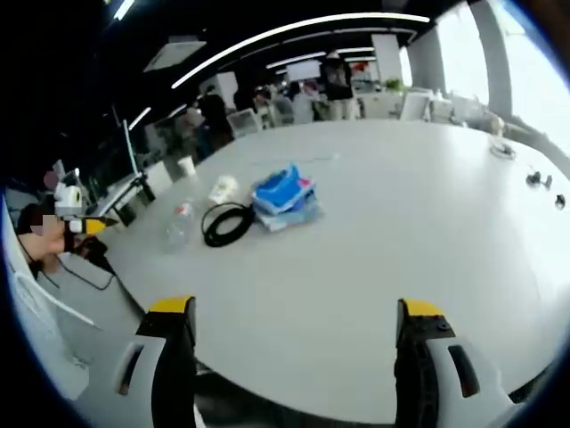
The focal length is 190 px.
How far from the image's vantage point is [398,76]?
3497mm

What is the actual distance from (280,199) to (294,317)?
0.24 metres

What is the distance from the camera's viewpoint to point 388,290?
0.20 meters

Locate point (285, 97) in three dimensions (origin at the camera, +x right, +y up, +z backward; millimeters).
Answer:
(-147, 1931, -2586)

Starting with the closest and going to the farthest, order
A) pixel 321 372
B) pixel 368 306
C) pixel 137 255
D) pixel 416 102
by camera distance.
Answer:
pixel 321 372 → pixel 368 306 → pixel 137 255 → pixel 416 102

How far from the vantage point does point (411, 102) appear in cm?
114.0

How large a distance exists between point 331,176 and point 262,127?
2.71 meters

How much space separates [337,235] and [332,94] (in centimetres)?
268.3

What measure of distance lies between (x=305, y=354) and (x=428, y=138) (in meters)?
0.80

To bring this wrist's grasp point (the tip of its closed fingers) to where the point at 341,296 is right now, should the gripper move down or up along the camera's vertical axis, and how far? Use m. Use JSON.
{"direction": "down", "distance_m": 0.041}

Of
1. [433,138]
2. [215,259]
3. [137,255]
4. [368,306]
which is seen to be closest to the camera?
[368,306]

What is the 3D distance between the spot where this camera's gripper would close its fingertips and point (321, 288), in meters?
0.11

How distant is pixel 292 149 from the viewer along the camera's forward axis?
0.69m

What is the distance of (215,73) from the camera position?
3.37 meters

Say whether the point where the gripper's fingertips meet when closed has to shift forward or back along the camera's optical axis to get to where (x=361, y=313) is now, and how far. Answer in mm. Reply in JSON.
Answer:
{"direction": "forward", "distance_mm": 62}

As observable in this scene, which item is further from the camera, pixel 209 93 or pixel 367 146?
pixel 209 93

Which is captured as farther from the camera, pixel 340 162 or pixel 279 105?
pixel 279 105

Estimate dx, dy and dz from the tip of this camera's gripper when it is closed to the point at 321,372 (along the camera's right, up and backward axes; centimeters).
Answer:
(1.6, -10.4, -1.8)

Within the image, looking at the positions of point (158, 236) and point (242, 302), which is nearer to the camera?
point (242, 302)

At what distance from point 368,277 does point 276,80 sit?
14.793ft

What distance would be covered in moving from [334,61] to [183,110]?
387.3cm

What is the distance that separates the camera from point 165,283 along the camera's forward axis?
287mm

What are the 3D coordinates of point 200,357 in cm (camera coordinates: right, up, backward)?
(-12.2, -18.0, -17.3)

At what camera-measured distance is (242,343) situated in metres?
0.19

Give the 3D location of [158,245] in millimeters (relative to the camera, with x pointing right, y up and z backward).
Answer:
(-355, -72, -394)

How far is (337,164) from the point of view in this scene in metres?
0.50

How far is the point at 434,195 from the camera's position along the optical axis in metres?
0.31
